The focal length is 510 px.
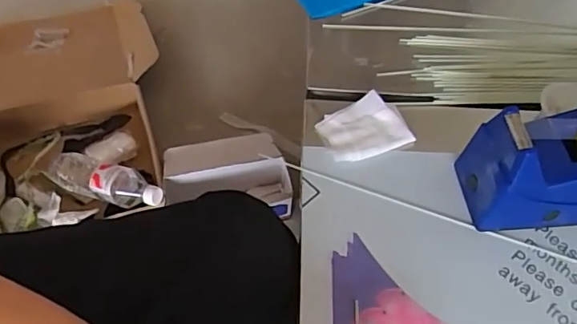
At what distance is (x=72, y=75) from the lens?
104.7 cm

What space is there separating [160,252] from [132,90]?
2.171 feet

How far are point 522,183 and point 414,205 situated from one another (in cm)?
9.5

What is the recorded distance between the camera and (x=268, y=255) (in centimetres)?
42.4

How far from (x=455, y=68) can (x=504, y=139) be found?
16.5cm

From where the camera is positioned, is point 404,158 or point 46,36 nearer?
point 404,158

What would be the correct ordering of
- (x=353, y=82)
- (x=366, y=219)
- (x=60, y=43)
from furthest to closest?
(x=60, y=43) → (x=353, y=82) → (x=366, y=219)

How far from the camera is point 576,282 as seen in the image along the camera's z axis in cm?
40.7

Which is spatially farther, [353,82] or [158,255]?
[353,82]

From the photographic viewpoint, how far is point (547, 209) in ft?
1.330

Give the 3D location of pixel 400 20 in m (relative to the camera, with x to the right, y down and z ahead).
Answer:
(0.124, -0.156, 0.564)

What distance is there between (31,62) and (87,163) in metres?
0.322

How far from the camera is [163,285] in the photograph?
408 mm

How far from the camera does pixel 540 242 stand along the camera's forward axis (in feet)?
1.395

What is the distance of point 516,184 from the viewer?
0.376 meters

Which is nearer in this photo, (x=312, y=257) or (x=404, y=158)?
(x=312, y=257)

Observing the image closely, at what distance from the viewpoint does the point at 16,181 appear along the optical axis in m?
0.938

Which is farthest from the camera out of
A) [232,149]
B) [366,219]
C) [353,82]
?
[232,149]

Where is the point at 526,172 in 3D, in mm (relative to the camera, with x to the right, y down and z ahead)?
(171, 7, 367)

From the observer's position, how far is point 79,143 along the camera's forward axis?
0.956 metres

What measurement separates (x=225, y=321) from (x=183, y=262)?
0.061m

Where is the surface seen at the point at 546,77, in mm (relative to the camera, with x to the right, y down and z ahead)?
(264, -87, 523)

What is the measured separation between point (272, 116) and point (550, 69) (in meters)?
0.616
